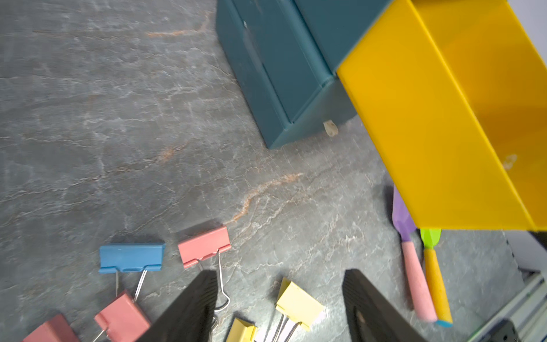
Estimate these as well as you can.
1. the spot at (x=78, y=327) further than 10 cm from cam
yes
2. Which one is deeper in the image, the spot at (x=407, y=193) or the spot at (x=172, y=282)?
spot at (x=172, y=282)
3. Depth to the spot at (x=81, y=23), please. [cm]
24.7
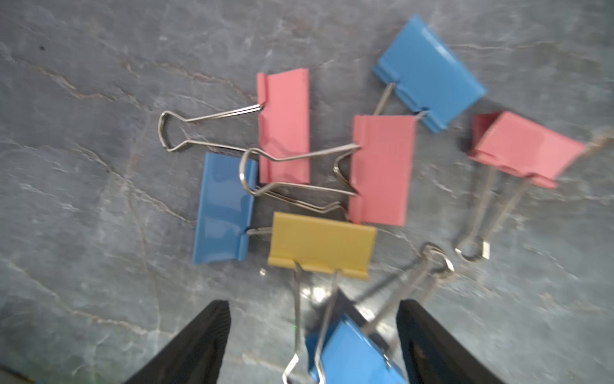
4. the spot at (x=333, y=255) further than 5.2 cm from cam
yes
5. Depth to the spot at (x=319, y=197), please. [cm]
12.6
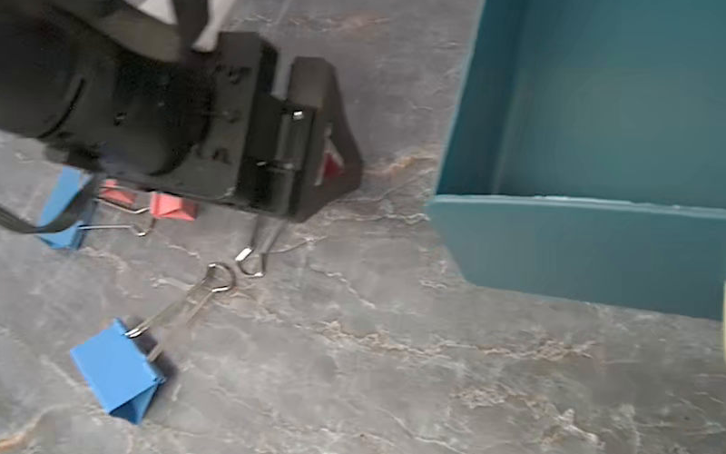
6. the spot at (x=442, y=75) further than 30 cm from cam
yes
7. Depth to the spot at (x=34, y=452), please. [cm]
34.7
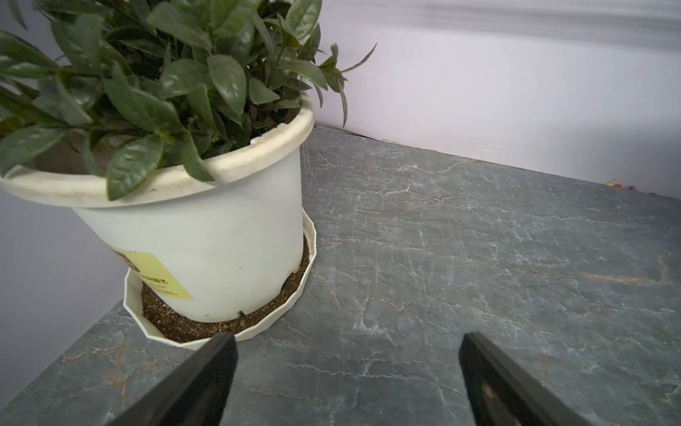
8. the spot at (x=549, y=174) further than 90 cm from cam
no
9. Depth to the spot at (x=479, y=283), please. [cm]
23.3
